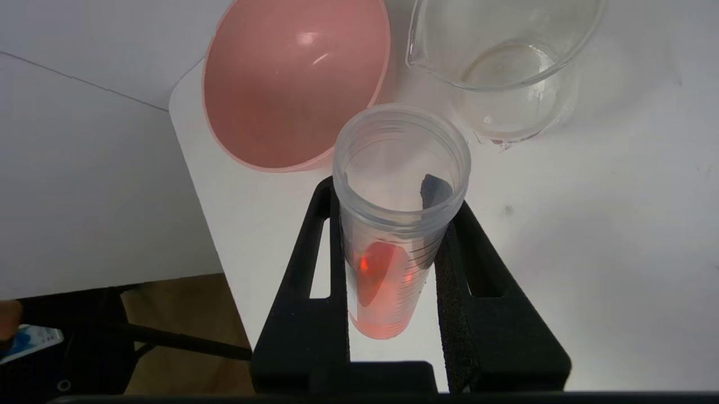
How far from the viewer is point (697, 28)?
0.213m

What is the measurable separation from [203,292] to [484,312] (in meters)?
1.488

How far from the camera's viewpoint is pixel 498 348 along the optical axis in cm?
6.7

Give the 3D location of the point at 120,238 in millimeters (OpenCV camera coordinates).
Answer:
(-379, 64, 579)

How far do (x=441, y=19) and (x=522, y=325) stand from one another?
6.89 inches

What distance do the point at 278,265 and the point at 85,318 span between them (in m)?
0.667

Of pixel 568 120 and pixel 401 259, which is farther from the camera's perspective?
pixel 568 120

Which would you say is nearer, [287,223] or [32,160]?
[287,223]

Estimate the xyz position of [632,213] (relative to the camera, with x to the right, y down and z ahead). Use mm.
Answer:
(168, 9, 218)

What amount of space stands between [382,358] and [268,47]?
26.4cm

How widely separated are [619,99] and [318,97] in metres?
0.216

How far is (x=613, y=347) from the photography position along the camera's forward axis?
0.216 meters

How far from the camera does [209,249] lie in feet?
2.604

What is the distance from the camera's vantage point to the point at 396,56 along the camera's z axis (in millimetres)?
293

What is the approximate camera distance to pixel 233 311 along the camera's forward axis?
1.318 meters

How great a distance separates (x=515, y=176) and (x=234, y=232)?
0.251m

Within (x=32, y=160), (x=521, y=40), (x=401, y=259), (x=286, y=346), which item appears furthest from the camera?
(x=32, y=160)

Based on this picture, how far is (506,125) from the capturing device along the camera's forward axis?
250 mm

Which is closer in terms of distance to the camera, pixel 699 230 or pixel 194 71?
pixel 699 230

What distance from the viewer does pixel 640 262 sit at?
8.44 inches

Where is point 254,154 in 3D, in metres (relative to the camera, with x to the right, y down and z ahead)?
(-0.075, -0.033, 0.270)

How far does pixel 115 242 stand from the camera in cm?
57.9

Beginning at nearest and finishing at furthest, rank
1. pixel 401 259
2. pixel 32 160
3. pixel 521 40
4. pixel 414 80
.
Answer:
pixel 401 259
pixel 521 40
pixel 414 80
pixel 32 160
